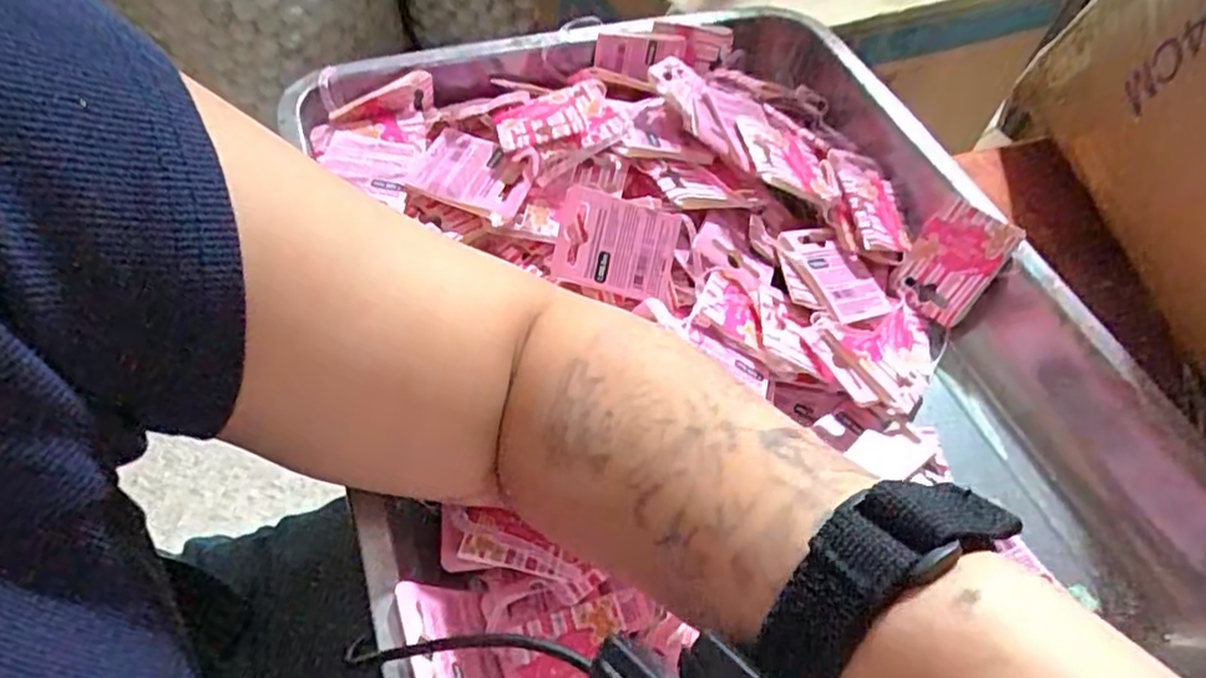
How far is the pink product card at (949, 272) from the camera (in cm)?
37.4
